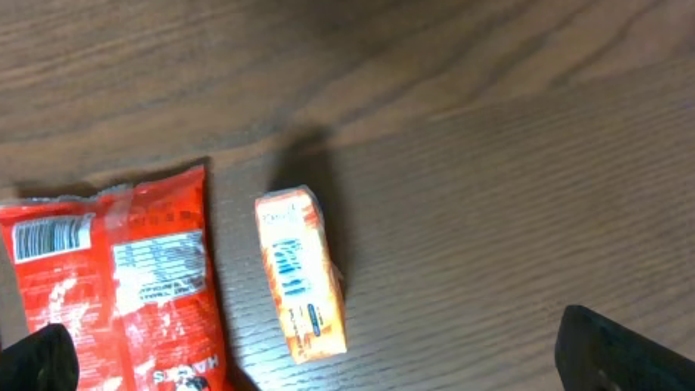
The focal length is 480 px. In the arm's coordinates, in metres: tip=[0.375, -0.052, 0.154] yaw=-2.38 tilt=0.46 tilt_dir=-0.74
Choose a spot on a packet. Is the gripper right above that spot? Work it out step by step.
Packet: pixel (297, 260)
Spot straight below the gripper: (314, 271)
Offset right in the image ~ -0.007 m
Offset up in the image ~ 0.005 m
Image right, in the arm's axes = (cos(yaw), sin(yaw)) = (cos(-2.38), sin(-2.38)) = (-0.724, -0.690)
Image up, in the arm's axes = (-sin(yaw), cos(yaw)) = (0.690, -0.724)
Move = offset right * image right + offset up * image up = -0.007 * (-0.724, -0.690) + 0.005 * (0.690, -0.724) = (0.009, 0.001) m
Goal = tip + move = (0.375, -0.052) + (0.009, 0.001) = (0.384, -0.051) m
Length of the move = sqrt(0.009**2 + 0.001**2) = 0.009 m
Lined up (within 0.02 m)? 0.009 < 0.02, so yes
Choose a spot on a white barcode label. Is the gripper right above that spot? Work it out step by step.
White barcode label: pixel (47, 236)
Spot straight below the gripper: (314, 271)
Offset right in the image ~ -0.133 m
Offset up in the image ~ 0.012 m
Image right, in the arm's axes = (cos(yaw), sin(yaw)) = (cos(-2.38), sin(-2.38)) = (-0.724, -0.690)
Image up, in the arm's axes = (-sin(yaw), cos(yaw)) = (0.690, -0.724)
Move = offset right * image right + offset up * image up = -0.133 * (-0.724, -0.690) + 0.012 * (0.690, -0.724) = (0.105, 0.083) m
Goal = tip + move = (0.375, -0.052) + (0.105, 0.083) = (0.480, 0.031) m
Length of the move = sqrt(0.105**2 + 0.083**2) = 0.134 m
Lined up (within 0.02 m)? 0.134 >= 0.02, so no
